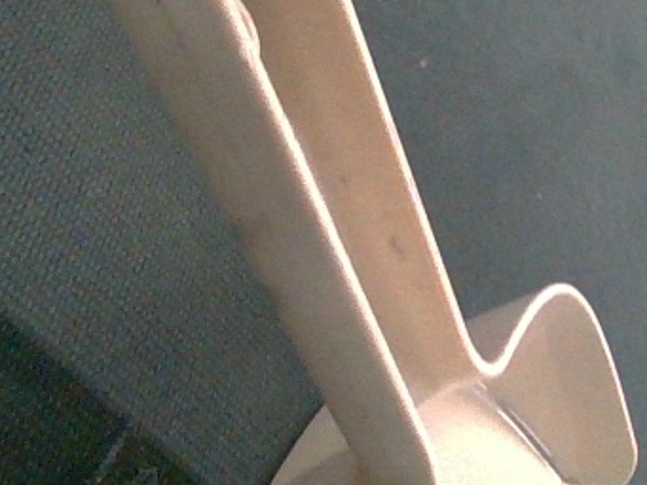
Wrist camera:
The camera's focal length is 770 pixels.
> How much greater is the camera distance to point (496, 294) than to point (255, 326)? (in centimeters) A rough figure will do.
11
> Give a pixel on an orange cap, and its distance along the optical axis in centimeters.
Orange cap not visible.
> Estimate the camera's range to point (340, 377). (in centimeters) A rough figure will do.
12
> Find the handle and give the pixel.
(277, 160)
